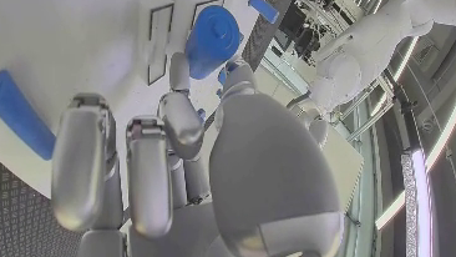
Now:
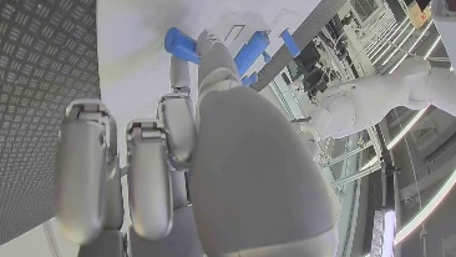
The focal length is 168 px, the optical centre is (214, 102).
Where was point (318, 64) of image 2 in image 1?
[305, 24]
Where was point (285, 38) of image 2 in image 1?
[257, 5]
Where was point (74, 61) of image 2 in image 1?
out of view
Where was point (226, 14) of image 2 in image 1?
out of view
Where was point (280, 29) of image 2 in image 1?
out of view
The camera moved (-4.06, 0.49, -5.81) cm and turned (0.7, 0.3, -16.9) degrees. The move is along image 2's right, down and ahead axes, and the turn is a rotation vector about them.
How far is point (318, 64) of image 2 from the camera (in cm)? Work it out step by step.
Same point in image 1: (305, 24)
Lens distortion: too large to triangulate
Depth by eye: about 160.3 cm
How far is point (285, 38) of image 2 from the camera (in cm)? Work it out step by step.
Same point in image 1: (257, 5)
Lens distortion: too large to triangulate
Depth by eye: about 27.0 cm
